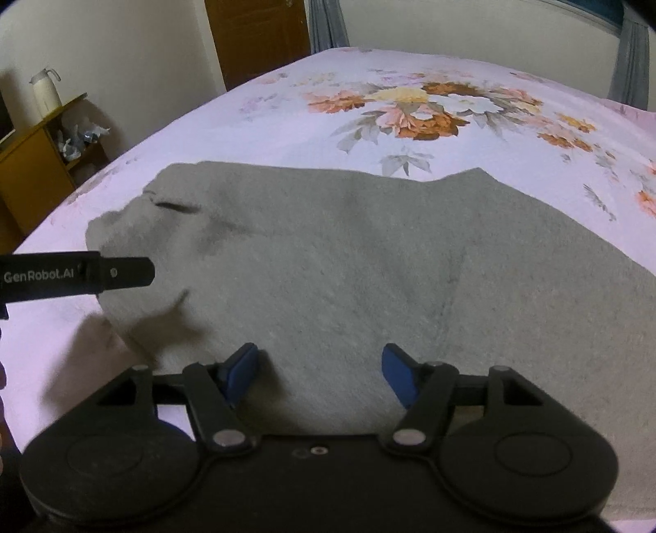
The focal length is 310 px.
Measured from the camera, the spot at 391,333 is 0.162 metres away.
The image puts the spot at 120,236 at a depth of 0.211 metres.
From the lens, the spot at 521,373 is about 0.135 metres away.
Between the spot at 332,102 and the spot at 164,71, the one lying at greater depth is the spot at 164,71.
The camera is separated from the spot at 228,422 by 0.062 metres.
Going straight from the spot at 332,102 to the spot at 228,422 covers 0.520 metres.
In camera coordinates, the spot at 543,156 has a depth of 0.287 metres.
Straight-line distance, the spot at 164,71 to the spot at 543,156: 2.367 metres.
